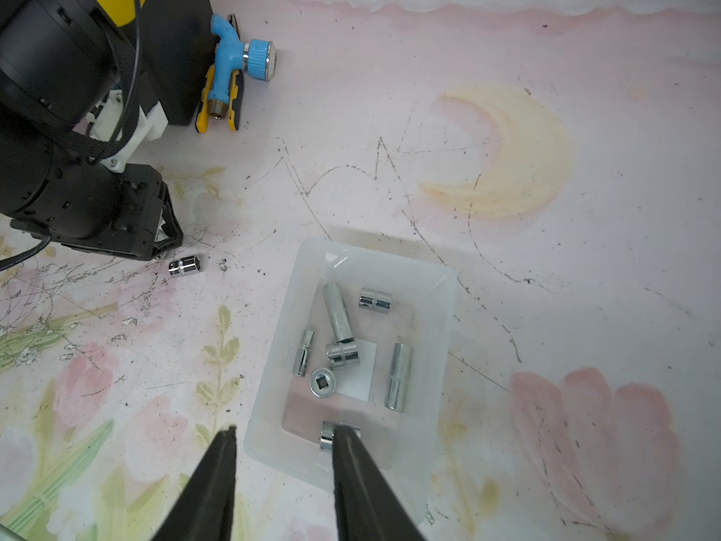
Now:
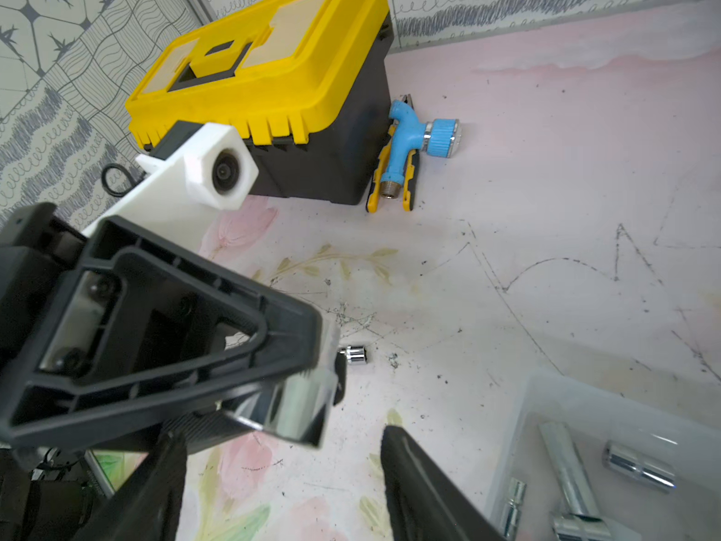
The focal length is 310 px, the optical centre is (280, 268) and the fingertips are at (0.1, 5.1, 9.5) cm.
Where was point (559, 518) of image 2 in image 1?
[330, 346]
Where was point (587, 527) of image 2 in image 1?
[345, 347]
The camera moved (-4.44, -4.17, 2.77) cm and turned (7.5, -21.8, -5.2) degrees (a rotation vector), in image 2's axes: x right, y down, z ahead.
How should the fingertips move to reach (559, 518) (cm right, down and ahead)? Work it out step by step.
Same point in image 1: (330, 346)
Lens distortion: small, but non-square pixels can throw off triangulation
Depth: about 19.4 cm
Right of the camera: about 17.5 cm
Down from the camera: about 14.6 cm
From the fingertips = (right, down, depth) - fingertips = (17.5, 14.6, 19.4) - (0.1, 5.1, 9.5) = (17.4, 9.5, 9.9) cm
Between the fingers? no
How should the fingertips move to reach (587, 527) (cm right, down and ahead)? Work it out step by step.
Same point in image 1: (345, 347)
Lens distortion: small
Corrected for the turn = (345, 347) rotated by (-7.5, 21.8, 5.2) degrees = (482, 424)
Shift in x = 482 - 587 = -105 px
Pixels from centre = 482 - 280 = 202 px
Depth = (focal length * move right - pixels from centre * move ahead) / shift = (310 * (-4.44) - 202 * 2.77) / (-105) = (-1376.4 - 559.54) / (-105) = -1935.94 / (-105) = 18.4 cm
Right of the camera: about 18.3 cm
Down from the camera: about 14.4 cm
From the fingertips = (right, down, depth) - fingertips = (18.3, 14.4, 18.4) - (0.1, 5.1, 9.5) = (18.2, 9.3, 8.9) cm
Between the fingers? no
